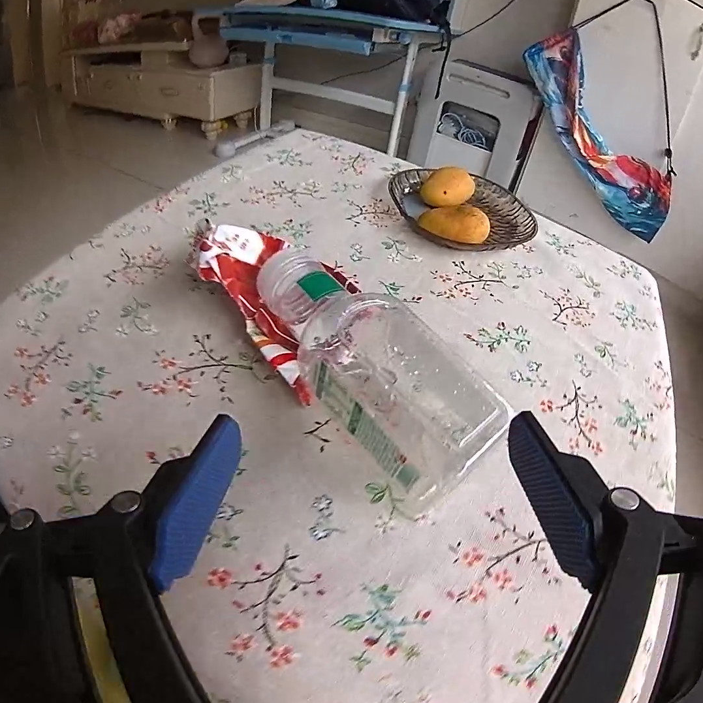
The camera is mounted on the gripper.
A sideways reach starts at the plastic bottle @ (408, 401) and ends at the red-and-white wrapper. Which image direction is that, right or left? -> Left.
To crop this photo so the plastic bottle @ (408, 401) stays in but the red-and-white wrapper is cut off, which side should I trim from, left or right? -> Left.
